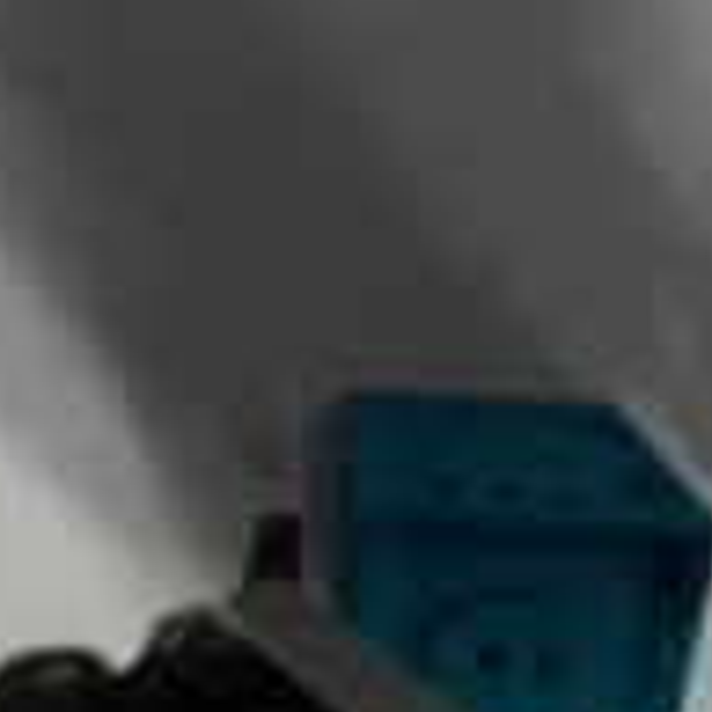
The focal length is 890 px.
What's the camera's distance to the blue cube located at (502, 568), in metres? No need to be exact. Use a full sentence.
Seen from the camera, the blue cube located at (502, 568) lies at a depth of 0.13 metres.
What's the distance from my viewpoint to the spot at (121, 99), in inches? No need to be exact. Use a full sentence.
In this image, the depth of the spot at (121, 99) is roughly 6 inches.
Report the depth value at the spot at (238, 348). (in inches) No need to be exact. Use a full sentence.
Looking through the camera, the spot at (238, 348) is about 7 inches away.
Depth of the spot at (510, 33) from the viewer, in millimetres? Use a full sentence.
The spot at (510, 33) appears at a camera distance of 155 millimetres.
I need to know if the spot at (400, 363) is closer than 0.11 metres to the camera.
no
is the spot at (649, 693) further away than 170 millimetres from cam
no
